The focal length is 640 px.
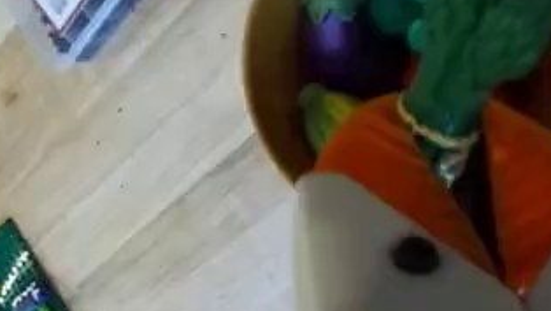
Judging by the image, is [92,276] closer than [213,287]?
No

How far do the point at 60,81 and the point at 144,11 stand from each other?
9.4 centimetres

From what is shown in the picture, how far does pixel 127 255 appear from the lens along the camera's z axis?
1.550 ft

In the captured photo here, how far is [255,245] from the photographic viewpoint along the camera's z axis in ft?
1.382

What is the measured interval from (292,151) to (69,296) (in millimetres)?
275

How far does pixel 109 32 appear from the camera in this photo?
1.464 feet

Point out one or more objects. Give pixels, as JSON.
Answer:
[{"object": "dark-green vegetable", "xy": [481, 25]}]

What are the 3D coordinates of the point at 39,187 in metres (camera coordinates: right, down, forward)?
(-0.184, 0.024, 0.504)

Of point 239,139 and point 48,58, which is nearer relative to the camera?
point 239,139

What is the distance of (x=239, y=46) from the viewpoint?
16.12 inches

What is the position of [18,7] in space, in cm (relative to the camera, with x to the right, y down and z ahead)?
(-18.8, -10.8, 46.4)

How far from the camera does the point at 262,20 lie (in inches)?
11.76

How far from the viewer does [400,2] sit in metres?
0.295

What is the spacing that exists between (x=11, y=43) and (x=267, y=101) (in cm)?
28.2

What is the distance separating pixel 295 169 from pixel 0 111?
0.311 m

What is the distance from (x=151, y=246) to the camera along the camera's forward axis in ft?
1.513

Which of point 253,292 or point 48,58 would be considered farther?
point 48,58

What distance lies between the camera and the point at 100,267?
485 millimetres
